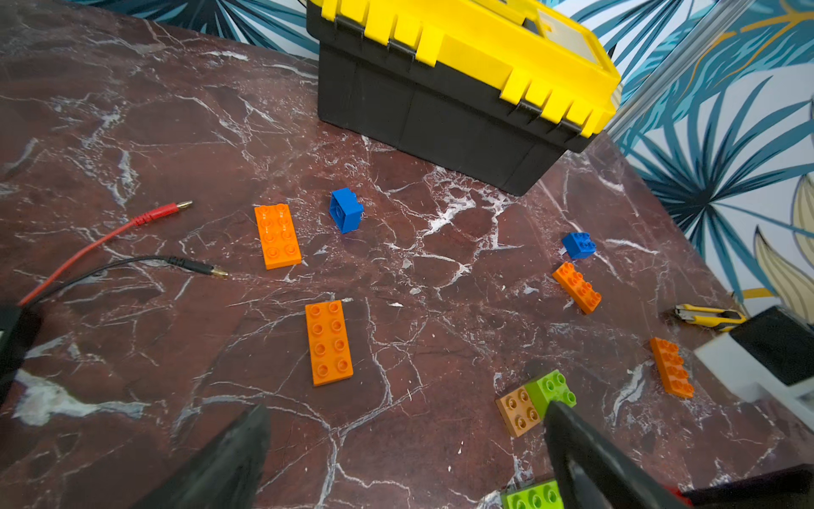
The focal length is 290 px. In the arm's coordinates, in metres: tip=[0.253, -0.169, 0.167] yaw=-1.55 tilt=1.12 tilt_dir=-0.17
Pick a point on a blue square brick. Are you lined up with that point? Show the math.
Blue square brick: at (346, 207)
Spot straight below the gripper: (332, 444)
Offset right in the picture: about -0.018 m (as if seen from straight overhead; perspective puts the point's pixel right of the landing spot)
Offset up in the picture: about 0.193 m
Picture right, in the arm's axes = (cos(yaw), sin(yaw)) = (cos(-1.55), sin(-1.55)) = (0.021, -1.000)
Picture up, in the arm's axes = (-sin(yaw), cos(yaw)) = (1.000, 0.021)
Move = offset right * picture right + offset up * picture up = -0.018 * (0.021, -1.000) + 0.193 * (1.000, 0.021) = (0.193, 0.022) m
Goal = tip + move = (0.253, -0.169) + (0.193, 0.022) = (0.446, -0.147) m
Distance to move = sqrt(0.193^2 + 0.022^2) = 0.194 m
Lined up (within 0.02 m)? 0.194 >= 0.02, so no
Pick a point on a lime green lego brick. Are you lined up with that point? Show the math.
Lime green lego brick: at (547, 389)
Spot straight below the gripper: (332, 444)
Offset right in the picture: about 0.184 m
Offset up in the picture: about 0.041 m
Picture right, in the arm's axes = (cos(yaw), sin(yaw)) = (cos(-1.55), sin(-1.55)) = (0.021, -1.000)
Picture up, in the arm's axes = (-sin(yaw), cos(yaw)) = (1.000, 0.021)
Move = offset right * picture right + offset up * picture up = 0.184 * (0.021, -1.000) + 0.041 * (1.000, 0.021) = (0.045, -0.183) m
Goal = tip + move = (0.253, -0.169) + (0.045, -0.183) = (0.298, -0.352) m
Distance to move = sqrt(0.045^2 + (-0.183)^2) = 0.188 m
Lined up (within 0.02 m)? 0.188 >= 0.02, so no
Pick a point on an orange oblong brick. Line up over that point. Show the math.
Orange oblong brick: at (578, 287)
Spot straight below the gripper: (332, 444)
Offset right in the picture: about 0.298 m
Offset up in the picture: about 0.170 m
Picture right, in the arm's axes = (cos(yaw), sin(yaw)) = (cos(-1.55), sin(-1.55)) = (0.021, -1.000)
Picture up, in the arm's axes = (-sin(yaw), cos(yaw)) = (1.000, 0.021)
Move = offset right * picture right + offset up * picture up = 0.298 * (0.021, -1.000) + 0.170 * (1.000, 0.021) = (0.176, -0.294) m
Goal = tip + move = (0.253, -0.169) + (0.176, -0.294) = (0.429, -0.463) m
Distance to move = sqrt(0.176^2 + (-0.294)^2) = 0.343 m
Already lined up (within 0.02 m)? 0.343 >= 0.02, so no
